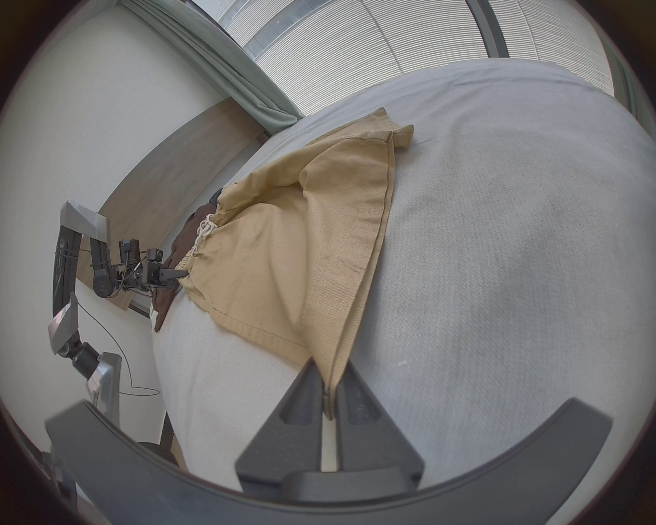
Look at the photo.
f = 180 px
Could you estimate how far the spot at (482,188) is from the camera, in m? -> 0.096 m
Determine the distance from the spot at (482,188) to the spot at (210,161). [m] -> 1.283 m
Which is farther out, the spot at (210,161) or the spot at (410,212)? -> the spot at (210,161)
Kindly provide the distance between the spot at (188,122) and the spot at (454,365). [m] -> 1.461 m
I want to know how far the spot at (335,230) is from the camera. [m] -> 0.135 m
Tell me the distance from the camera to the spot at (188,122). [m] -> 0.735 m
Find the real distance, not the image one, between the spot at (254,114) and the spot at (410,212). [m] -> 1.419 m
